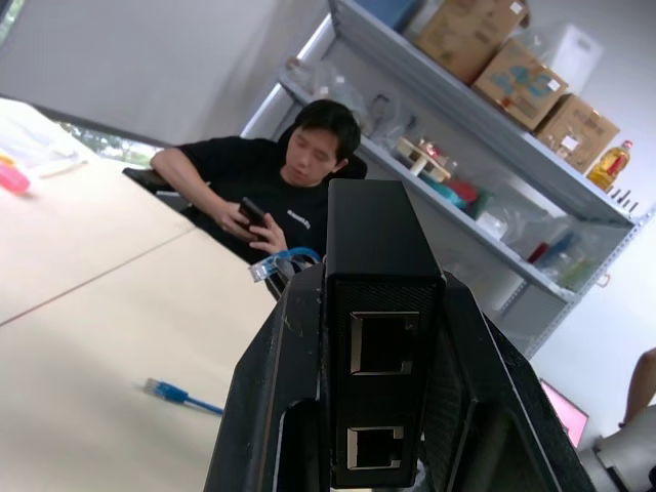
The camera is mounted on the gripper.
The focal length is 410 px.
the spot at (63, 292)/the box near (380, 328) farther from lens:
the spot at (63, 292)
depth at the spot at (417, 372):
7.7 cm
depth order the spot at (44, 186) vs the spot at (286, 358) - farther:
the spot at (44, 186)
